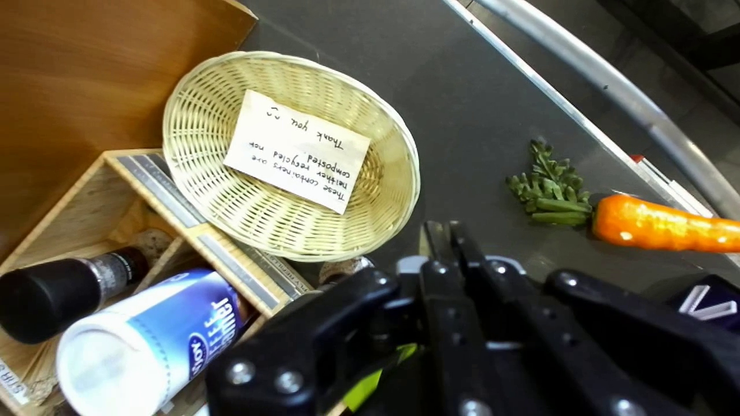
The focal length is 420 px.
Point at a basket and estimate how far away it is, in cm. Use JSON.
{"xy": [273, 220], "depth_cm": 40.3}
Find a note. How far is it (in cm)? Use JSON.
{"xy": [299, 152], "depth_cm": 40.8}
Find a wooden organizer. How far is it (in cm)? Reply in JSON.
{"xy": [124, 200], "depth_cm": 44.0}
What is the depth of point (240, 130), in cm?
41.0
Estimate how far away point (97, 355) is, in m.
0.274
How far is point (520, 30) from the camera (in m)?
0.447
